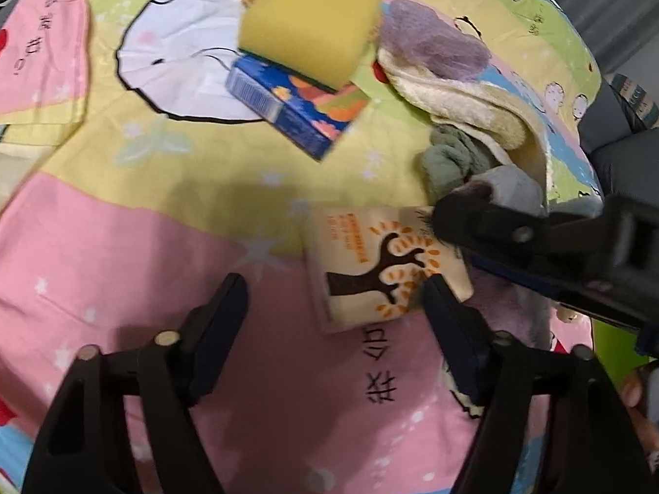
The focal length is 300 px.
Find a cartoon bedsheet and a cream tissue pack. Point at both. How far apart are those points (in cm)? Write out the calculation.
Cartoon bedsheet: at (144, 273), depth ≈ 9.8 cm
Cream tissue pack: at (378, 268), depth ≈ 12.1 cm
Offset in the image plane ≈ 9.4 cm
Depth offset = 12.1 − 9.8 = 2.3 cm
Distance = √(offset in the image plane² + depth offset²) = √(9.4² + 2.3²) = 9.7 cm
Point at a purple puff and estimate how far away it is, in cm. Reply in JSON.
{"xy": [432, 38], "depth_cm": 19.7}
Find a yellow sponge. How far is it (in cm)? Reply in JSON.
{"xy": [310, 18], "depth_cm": 13.2}
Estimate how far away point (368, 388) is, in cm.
11.5
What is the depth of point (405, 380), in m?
0.123
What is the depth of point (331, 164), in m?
0.171
